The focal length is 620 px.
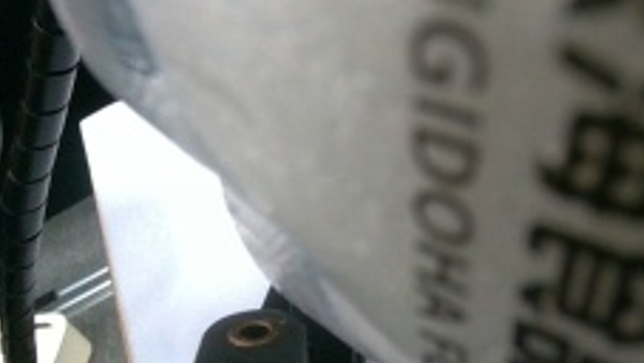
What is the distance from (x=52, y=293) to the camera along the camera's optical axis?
1323 millimetres

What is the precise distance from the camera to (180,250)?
295mm

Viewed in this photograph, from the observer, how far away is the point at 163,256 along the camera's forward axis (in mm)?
298

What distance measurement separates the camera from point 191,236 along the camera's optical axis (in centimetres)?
29.9

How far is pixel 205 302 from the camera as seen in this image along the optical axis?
0.27 metres

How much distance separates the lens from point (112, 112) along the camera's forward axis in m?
0.40

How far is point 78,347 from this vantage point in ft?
3.95

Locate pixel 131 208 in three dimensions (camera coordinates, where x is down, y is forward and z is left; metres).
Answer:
(0.014, 0.329, 0.095)

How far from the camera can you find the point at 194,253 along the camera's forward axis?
0.29 m

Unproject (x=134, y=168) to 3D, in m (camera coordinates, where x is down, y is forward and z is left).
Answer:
(-0.007, 0.352, 0.100)

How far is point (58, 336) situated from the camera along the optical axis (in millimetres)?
1179
